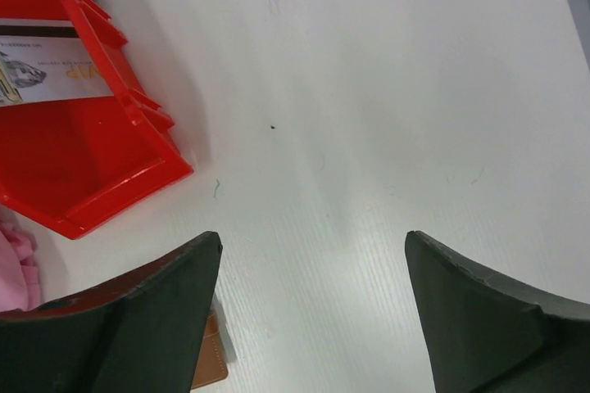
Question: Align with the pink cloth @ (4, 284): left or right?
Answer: left

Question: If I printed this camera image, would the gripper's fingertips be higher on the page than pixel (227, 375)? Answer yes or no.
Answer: yes

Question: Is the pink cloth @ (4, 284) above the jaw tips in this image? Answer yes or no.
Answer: no

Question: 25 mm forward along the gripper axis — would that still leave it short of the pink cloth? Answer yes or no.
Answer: yes

